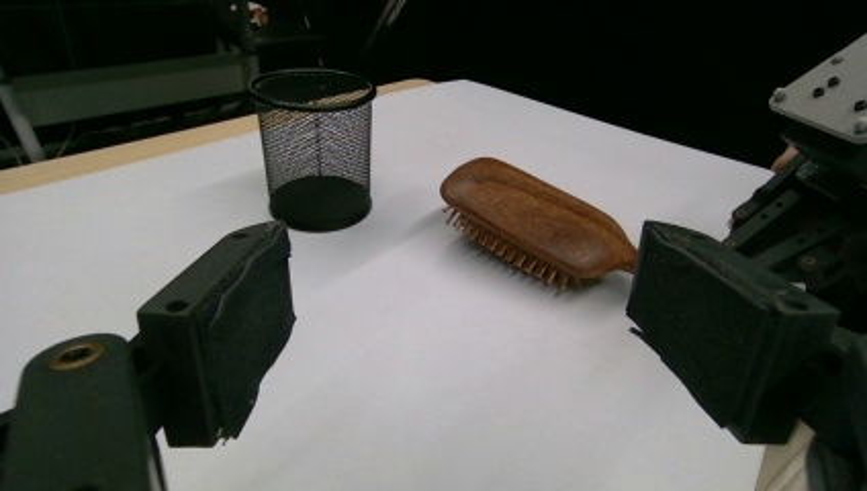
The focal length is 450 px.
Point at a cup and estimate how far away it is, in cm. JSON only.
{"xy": [320, 117], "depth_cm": 28.7}
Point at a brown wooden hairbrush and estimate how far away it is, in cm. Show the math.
Location: (542, 230)
Opposite edges: (445, 182), (624, 272)
Size in pixels = √((624 − 445)² + (272 − 182)²) = 200 px
Physical size ≈ 13.6 cm
Depth = focal length × physical size / size in pixels = 450 × 13.6 / 200 = 30.6 cm
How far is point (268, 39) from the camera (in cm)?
183.3
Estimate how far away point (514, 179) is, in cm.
32.7
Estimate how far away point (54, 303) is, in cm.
25.8
